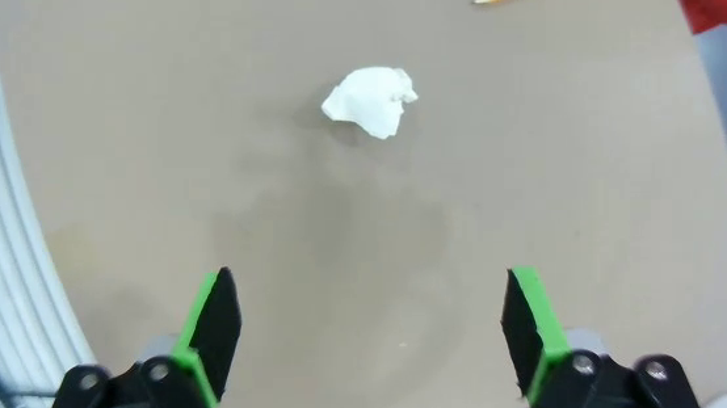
The range from the camera to the white paper at column 370, row 97 is 306 mm.
The true width of the white paper at column 370, row 97 is 44 mm.
